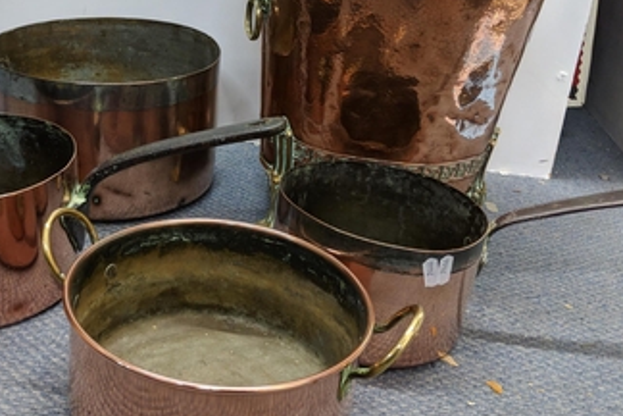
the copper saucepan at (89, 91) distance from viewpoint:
131.3 centimeters
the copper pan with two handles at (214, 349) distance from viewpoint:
113.4 centimeters
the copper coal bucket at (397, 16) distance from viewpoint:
119.4 centimeters
